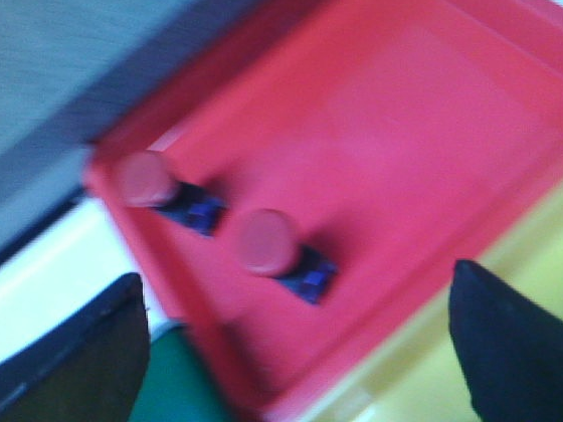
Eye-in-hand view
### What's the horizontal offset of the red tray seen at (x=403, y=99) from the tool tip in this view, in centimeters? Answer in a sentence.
The left-right offset of the red tray seen at (x=403, y=99) with respect to the end effector is 7.6 centimeters to the right.

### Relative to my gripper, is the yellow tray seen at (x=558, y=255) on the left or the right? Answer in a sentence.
Relative to the end effector, the yellow tray seen at (x=558, y=255) falls on the right.

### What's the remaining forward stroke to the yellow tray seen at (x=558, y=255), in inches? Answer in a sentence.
For the fingertips to be even with the yellow tray seen at (x=558, y=255), the arm must advance 6.2 inches.

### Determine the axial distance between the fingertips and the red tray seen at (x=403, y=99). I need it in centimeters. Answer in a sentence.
The forward offset of the red tray seen at (x=403, y=99) from the gripper's fingertips along the gripper's axis is 26.1 centimeters.

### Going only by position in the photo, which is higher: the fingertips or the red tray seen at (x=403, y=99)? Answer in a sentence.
In the photo, the red tray seen at (x=403, y=99) appears higher than the fingertips.

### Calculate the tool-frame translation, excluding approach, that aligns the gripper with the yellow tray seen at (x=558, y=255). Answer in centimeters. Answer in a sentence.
The gripper should go 15.0 centimeters to the right and 7.8 centimeters down.

